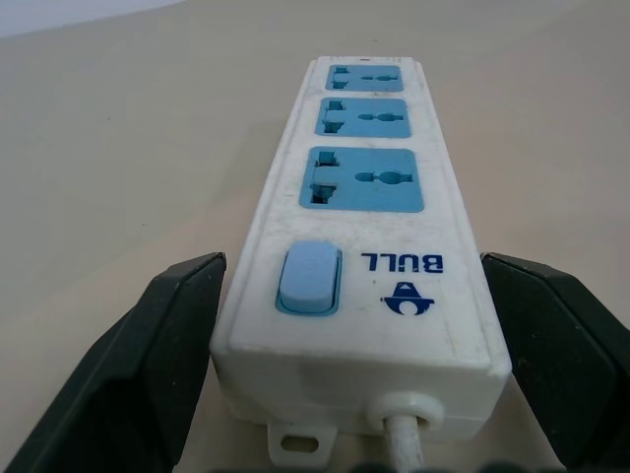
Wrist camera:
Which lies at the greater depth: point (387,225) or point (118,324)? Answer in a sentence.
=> Point (387,225) is more distant.
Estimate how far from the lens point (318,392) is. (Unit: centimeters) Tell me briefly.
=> 7.5 centimetres.
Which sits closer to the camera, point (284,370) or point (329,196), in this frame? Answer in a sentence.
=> Point (284,370) is closer to the camera.
